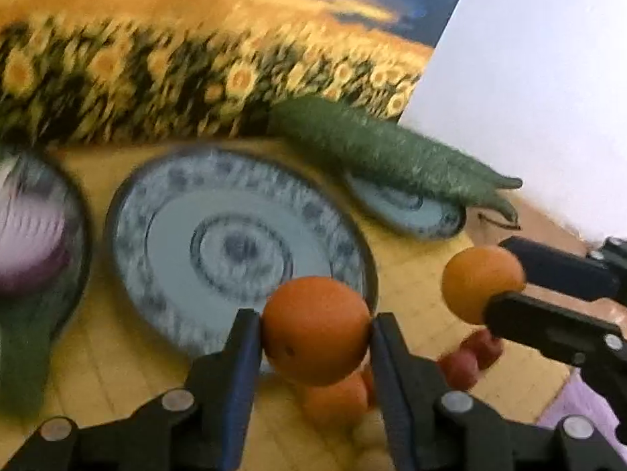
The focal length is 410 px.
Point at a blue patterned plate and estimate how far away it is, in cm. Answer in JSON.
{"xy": [207, 229], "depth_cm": 25.9}
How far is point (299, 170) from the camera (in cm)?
31.9
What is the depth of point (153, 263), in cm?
22.3
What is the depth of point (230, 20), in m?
0.269
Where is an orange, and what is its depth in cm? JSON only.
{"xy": [315, 321], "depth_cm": 11.1}
